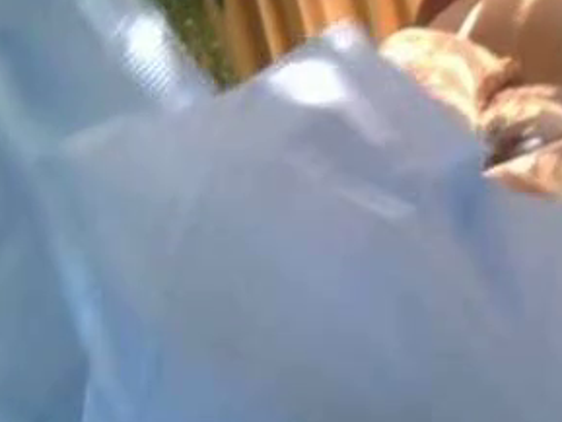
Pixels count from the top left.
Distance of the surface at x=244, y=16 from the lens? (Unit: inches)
Approx. 118.6 inches

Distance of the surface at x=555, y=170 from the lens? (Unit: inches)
Approx. 29.5 inches

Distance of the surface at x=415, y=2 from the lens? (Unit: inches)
Approx. 100.4 inches

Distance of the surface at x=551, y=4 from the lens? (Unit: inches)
Approx. 60.6 inches

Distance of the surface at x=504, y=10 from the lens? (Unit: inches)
Approx. 63.7 inches

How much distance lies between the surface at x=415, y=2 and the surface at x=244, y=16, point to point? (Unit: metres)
Approx. 0.840 metres

